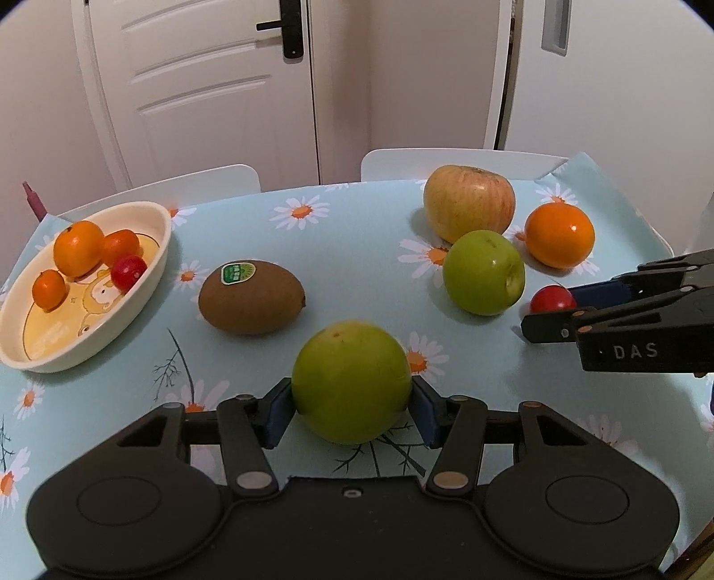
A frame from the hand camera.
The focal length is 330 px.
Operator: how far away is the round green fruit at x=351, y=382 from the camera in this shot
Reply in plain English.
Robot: Looking through the camera, the round green fruit at x=351, y=382 is about 11.7 centimetres away.
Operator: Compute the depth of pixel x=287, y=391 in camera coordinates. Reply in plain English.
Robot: The distance from the camera to pixel x=287, y=391 is 12.8 centimetres.
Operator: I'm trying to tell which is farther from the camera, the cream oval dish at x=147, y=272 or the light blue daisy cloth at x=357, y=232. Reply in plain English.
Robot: Between the cream oval dish at x=147, y=272 and the light blue daisy cloth at x=357, y=232, the object deeper in the scene is the light blue daisy cloth.
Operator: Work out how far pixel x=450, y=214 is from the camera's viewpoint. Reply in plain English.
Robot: Relative to the camera, pixel x=450, y=214 sits at a depth of 22.5 centimetres.
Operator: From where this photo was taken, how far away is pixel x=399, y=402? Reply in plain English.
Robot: By my estimate, pixel x=399, y=402 is 12.5 centimetres from the camera.
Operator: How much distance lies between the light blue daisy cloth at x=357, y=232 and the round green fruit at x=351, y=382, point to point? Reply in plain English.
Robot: As the crow flies, the light blue daisy cloth at x=357, y=232 to the round green fruit at x=351, y=382 is 17.6 centimetres.
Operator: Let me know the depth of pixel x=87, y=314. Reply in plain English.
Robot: Pixel x=87, y=314 lies at roughly 20.6 centimetres from the camera.
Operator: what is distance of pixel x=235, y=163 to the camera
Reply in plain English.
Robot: Pixel x=235, y=163 has a depth from the camera of 109.1 centimetres.
